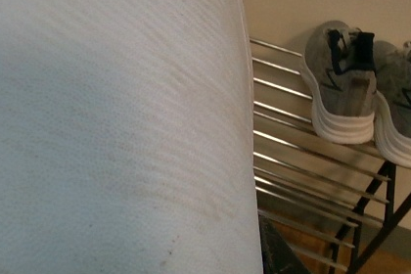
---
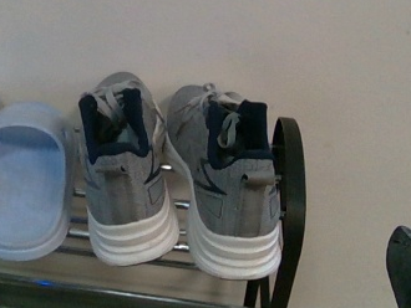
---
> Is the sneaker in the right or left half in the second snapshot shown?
left
